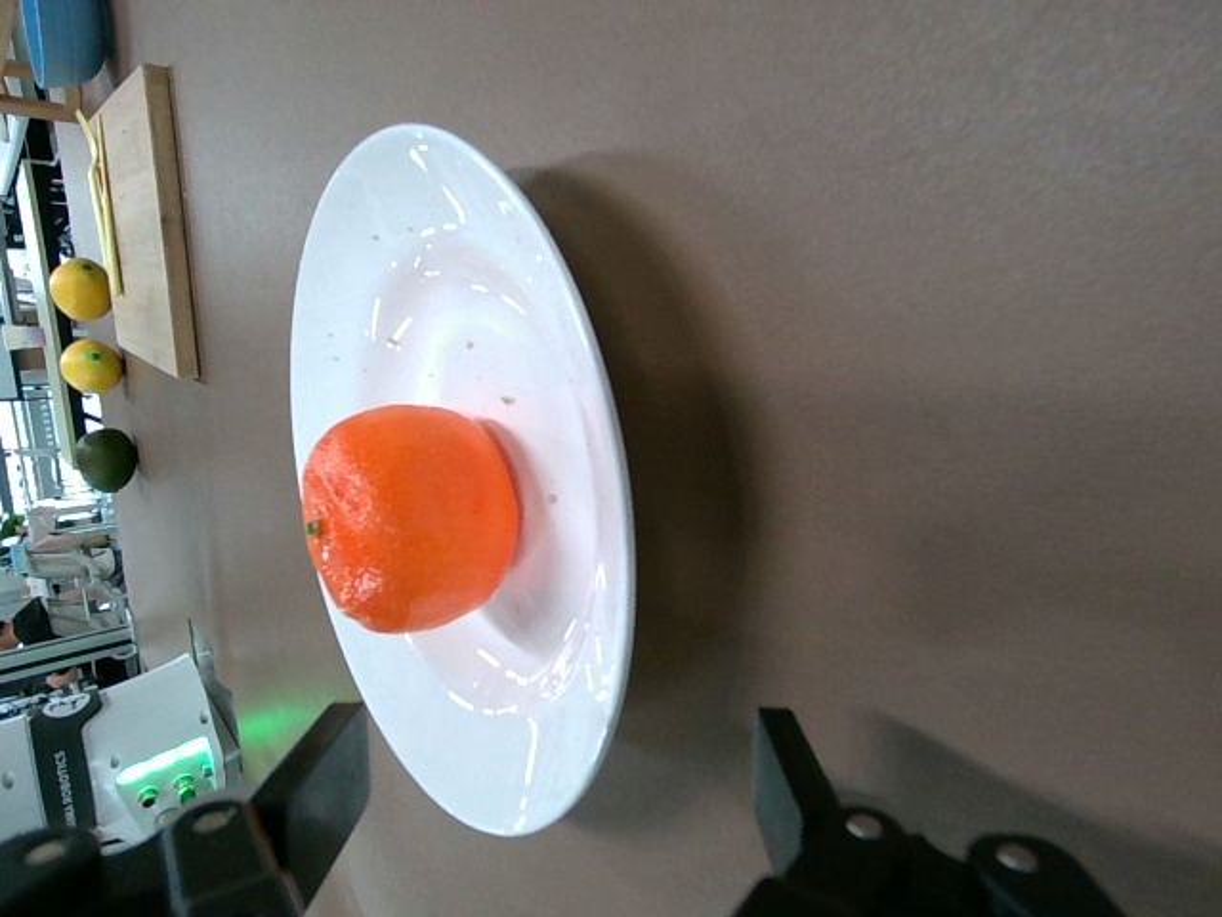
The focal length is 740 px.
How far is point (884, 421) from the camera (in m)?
0.150
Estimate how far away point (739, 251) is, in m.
0.172
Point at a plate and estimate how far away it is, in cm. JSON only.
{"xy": [440, 297], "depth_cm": 26.4}
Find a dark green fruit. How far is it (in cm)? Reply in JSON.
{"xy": [107, 459], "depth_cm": 94.5}
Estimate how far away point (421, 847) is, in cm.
37.5
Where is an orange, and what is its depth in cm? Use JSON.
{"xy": [409, 501], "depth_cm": 21.7}
